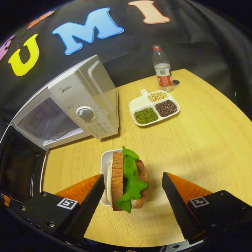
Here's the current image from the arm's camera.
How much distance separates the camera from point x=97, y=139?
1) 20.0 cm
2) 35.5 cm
2
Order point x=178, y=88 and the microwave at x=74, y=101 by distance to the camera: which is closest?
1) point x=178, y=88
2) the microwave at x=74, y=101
2
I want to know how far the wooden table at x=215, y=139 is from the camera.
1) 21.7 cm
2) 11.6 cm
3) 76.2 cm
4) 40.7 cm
1
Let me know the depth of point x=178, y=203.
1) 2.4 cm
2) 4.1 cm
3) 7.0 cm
3
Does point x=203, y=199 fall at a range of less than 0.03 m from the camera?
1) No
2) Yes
1
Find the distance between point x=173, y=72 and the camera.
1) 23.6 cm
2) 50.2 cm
2
